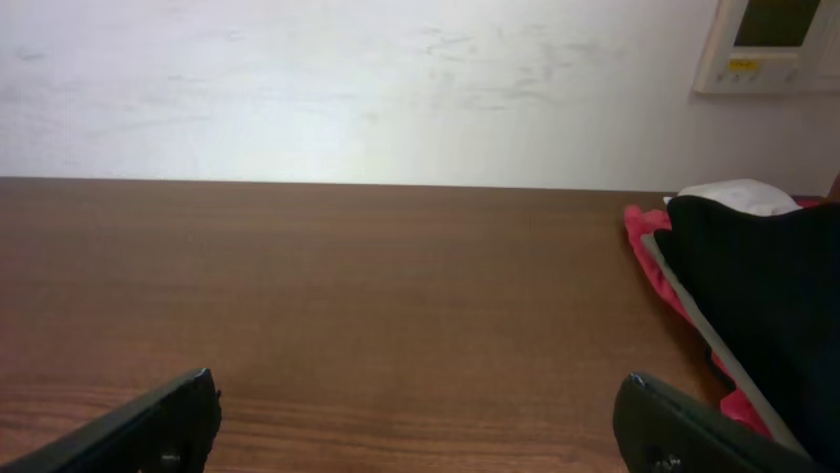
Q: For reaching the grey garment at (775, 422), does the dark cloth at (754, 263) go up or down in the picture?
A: down
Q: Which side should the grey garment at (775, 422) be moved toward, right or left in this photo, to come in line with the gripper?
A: left
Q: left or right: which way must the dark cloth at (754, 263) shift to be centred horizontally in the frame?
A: left
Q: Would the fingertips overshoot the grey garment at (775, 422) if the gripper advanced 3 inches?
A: no
